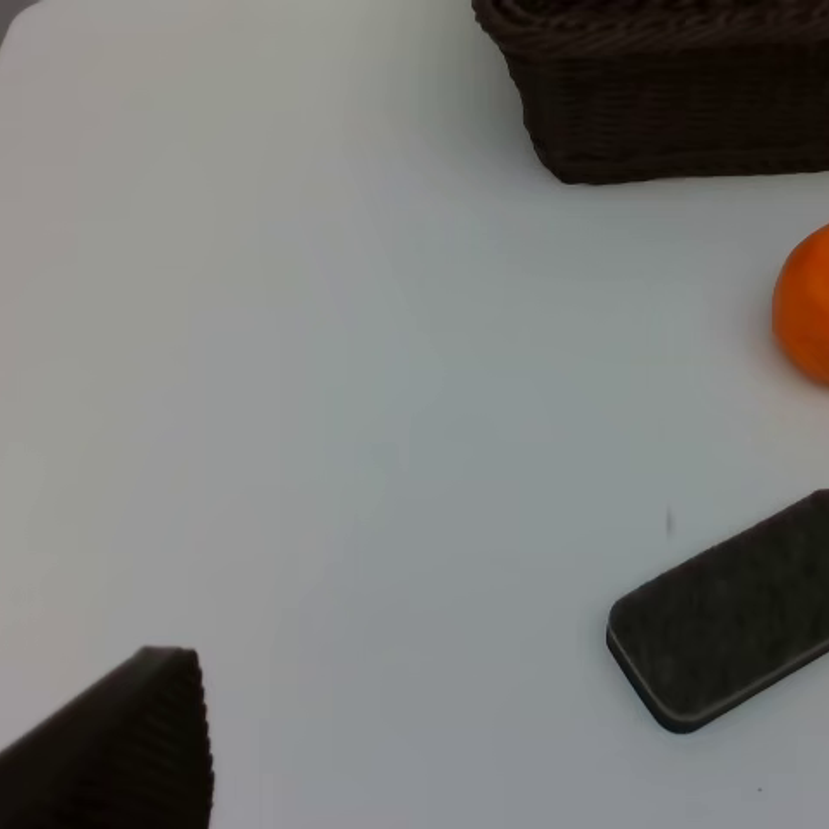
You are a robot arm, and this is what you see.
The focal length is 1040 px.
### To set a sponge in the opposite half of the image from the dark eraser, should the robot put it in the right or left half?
left

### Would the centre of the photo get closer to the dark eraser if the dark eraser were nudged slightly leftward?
yes

